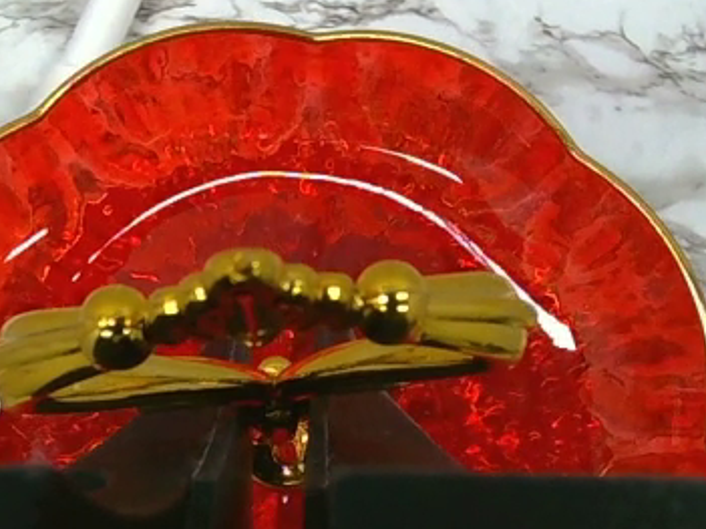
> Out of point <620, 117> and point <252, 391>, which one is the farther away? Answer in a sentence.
Point <620, 117> is farther.
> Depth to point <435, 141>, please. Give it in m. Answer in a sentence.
That's 0.172m.
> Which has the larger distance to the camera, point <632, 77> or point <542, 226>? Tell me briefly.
Point <632, 77>.
